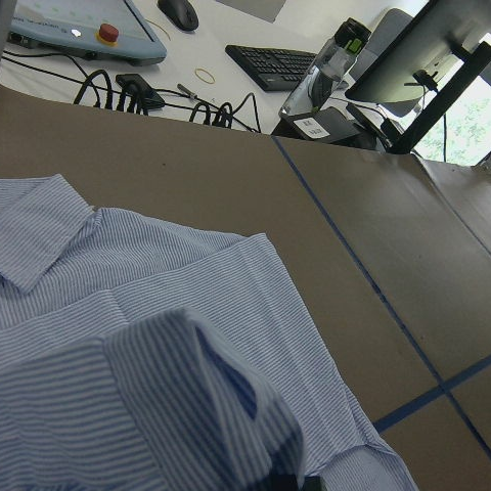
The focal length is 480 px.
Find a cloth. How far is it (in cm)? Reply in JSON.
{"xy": [71, 273], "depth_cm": 34.6}
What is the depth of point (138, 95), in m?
0.73
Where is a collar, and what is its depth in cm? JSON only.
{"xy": [41, 212], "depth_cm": 36.9}
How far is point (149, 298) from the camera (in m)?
0.37
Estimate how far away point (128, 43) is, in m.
0.78
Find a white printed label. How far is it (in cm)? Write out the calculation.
Pixel: (313, 130)
Opposite edges: (301, 118), (320, 137)
Apparent span = √((320 − 301)² + (137 − 118)²) = 27 px
True span ≈ 5.1 cm
Depth = focal length × true span / apparent span = 480 × 5.1 / 27 = 90.7 cm
